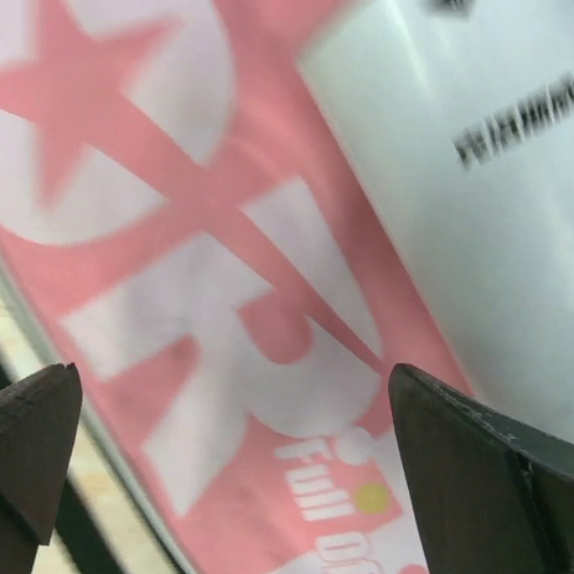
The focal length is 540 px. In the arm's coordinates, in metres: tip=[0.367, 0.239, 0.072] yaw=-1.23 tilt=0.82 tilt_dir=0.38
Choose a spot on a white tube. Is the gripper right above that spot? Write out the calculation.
White tube: pixel (472, 96)
Going straight down, the gripper lands at: (235, 359)
Offset right in the image ~ 0.050 m
Offset up in the image ~ 0.064 m
Image right, in the arm's axes = (cos(yaw), sin(yaw)) = (cos(-1.23), sin(-1.23)) = (0.334, -0.942)
Image up, in the arm's axes = (-sin(yaw), cos(yaw)) = (0.942, 0.334)
Move = offset right * image right + offset up * image up = 0.050 * (0.334, -0.942) + 0.064 * (0.942, 0.334) = (0.077, -0.026) m
Target = tip + move = (0.367, 0.239) + (0.077, -0.026) = (0.444, 0.213) m
Length of the move = sqrt(0.077**2 + (-0.026)**2) = 0.081 m
Lined up (within 0.02 m)? 0.081 >= 0.02, so no
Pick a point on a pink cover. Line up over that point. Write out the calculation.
Pink cover: pixel (172, 211)
Going straight down, the gripper lands at: (235, 359)
Offset right in the image ~ -0.020 m
Offset up in the image ~ 0.048 m
Image right, in the arm's axes = (cos(yaw), sin(yaw)) = (cos(-1.23), sin(-1.23)) = (0.334, -0.942)
Image up, in the arm's axes = (-sin(yaw), cos(yaw)) = (0.942, 0.334)
Move = offset right * image right + offset up * image up = -0.020 * (0.334, -0.942) + 0.048 * (0.942, 0.334) = (0.039, 0.035) m
Target = tip + move = (0.367, 0.239) + (0.039, 0.035) = (0.406, 0.274) m
Length of the move = sqrt(0.039**2 + 0.035**2) = 0.052 m
Lined up to begin with (within 0.02 m)? 0.052 >= 0.02, so no
